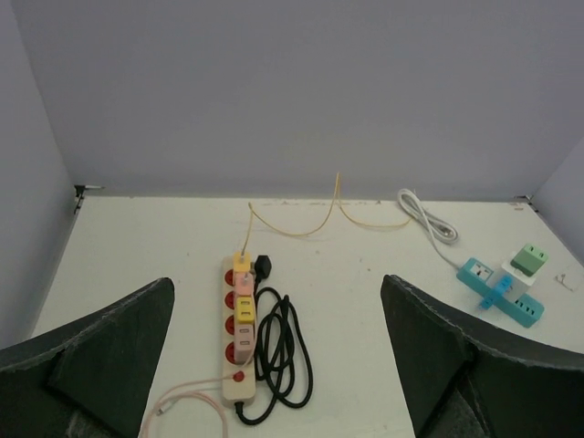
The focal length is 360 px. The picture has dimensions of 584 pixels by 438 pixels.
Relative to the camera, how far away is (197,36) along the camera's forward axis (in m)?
0.581

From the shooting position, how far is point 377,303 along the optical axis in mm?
654

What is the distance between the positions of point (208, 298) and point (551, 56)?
2.661ft

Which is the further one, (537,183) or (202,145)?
(537,183)

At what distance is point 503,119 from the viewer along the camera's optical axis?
798mm

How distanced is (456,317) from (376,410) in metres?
0.497

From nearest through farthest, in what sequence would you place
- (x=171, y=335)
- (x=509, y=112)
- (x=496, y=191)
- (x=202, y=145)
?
(x=171, y=335) < (x=202, y=145) < (x=509, y=112) < (x=496, y=191)

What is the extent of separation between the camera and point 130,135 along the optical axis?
0.692m

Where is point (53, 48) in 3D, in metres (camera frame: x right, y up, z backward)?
(-0.394, 0.279, -0.566)

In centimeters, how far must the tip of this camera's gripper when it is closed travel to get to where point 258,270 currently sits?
49.7

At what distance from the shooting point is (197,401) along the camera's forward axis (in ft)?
1.605

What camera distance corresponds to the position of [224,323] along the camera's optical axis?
1.824 feet

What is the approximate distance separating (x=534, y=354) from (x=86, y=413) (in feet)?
0.325

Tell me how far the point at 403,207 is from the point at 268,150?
34.9 cm

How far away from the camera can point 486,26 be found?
0.638 m

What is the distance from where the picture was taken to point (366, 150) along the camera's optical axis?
2.621ft

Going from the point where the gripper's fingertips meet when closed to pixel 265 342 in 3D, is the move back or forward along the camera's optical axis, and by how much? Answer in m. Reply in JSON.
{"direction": "forward", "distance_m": 0.411}

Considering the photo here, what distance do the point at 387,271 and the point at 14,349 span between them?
2.246ft

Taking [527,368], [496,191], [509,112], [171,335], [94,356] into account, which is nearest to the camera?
[527,368]

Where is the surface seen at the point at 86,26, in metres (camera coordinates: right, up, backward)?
(-0.331, 0.306, -0.549)

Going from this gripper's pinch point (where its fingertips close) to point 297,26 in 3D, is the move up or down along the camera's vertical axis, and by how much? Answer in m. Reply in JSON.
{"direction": "up", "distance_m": 0.353}

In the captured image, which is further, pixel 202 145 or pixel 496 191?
pixel 496 191

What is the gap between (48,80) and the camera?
1.963 ft

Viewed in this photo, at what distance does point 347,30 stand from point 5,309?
696 millimetres

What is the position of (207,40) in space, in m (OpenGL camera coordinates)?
(-0.151, 0.303, -0.589)

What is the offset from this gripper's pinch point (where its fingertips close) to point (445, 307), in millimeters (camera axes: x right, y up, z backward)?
(52, -1, 43)

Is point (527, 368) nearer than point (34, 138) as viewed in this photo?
Yes
